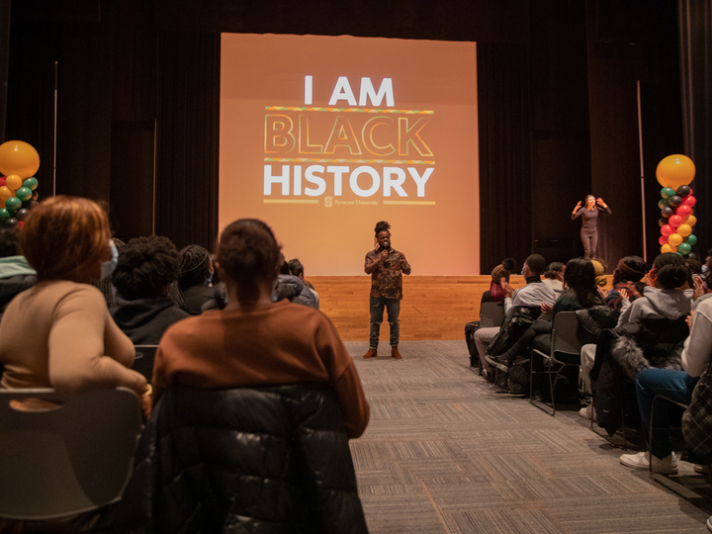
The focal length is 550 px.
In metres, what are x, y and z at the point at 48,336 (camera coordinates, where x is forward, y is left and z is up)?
(1.19, 0.65, -0.15)

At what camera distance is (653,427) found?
95.7 inches

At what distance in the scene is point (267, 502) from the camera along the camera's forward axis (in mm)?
1067

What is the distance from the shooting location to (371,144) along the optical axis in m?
8.85

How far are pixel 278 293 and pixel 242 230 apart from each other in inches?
57.8

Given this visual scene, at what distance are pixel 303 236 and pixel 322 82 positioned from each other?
8.44ft

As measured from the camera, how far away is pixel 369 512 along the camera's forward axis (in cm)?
211

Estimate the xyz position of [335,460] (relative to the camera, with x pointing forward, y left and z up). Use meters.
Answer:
(1.08, 0.04, -0.38)

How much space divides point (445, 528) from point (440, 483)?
17.1 inches

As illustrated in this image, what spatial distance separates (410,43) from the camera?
30.6 feet

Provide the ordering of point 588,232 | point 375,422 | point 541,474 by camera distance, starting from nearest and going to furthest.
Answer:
point 541,474, point 375,422, point 588,232

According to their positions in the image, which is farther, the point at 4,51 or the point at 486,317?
the point at 4,51

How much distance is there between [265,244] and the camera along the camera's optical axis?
1.16 metres

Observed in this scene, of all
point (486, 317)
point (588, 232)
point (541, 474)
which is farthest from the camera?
point (588, 232)

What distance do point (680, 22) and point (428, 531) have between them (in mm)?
7646

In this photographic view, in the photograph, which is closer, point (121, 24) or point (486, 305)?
point (486, 305)

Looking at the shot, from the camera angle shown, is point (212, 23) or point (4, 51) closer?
point (4, 51)

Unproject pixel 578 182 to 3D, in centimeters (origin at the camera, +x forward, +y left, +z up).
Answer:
(988, -402, 153)

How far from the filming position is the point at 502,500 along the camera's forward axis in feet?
7.25

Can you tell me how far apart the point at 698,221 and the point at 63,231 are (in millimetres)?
7808

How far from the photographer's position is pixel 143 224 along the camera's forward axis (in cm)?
936

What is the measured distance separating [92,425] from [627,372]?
230cm

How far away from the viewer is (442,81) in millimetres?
9422
